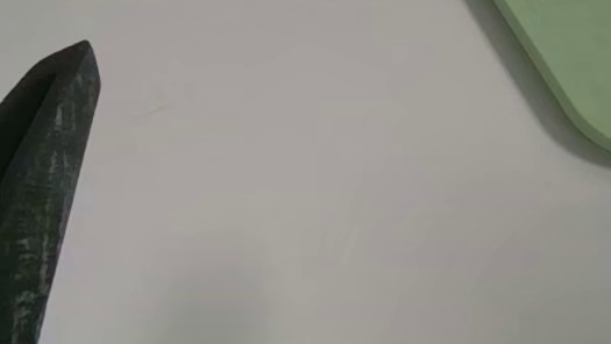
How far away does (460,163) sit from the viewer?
0.921 feet

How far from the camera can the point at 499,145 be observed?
0.284m

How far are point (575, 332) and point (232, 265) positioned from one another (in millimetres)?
117

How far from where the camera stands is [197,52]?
0.302 m

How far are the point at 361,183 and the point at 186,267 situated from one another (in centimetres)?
6.9

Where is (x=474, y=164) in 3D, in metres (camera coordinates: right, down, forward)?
(0.063, -0.003, 0.280)

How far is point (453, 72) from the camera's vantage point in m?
0.299

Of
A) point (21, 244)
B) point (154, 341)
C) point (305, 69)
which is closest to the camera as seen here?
point (21, 244)

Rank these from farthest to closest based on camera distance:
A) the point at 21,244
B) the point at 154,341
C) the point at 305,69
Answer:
the point at 305,69 > the point at 154,341 > the point at 21,244

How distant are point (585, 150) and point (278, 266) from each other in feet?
0.408

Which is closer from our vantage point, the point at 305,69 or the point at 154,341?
the point at 154,341

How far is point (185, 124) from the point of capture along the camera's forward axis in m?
0.287

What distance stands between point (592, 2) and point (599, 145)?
72 mm

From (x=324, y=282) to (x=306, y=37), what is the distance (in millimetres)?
104

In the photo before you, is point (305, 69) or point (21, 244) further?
point (305, 69)

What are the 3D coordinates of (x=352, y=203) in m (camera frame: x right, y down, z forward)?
(0.017, 0.011, 0.273)

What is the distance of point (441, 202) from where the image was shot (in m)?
0.274

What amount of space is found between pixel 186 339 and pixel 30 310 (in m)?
0.161

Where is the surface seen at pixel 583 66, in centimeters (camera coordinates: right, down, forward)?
(11.2, -4.3, 29.8)

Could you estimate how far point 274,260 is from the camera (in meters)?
0.264

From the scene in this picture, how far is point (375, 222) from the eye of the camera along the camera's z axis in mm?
270

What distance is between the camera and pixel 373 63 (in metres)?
0.300
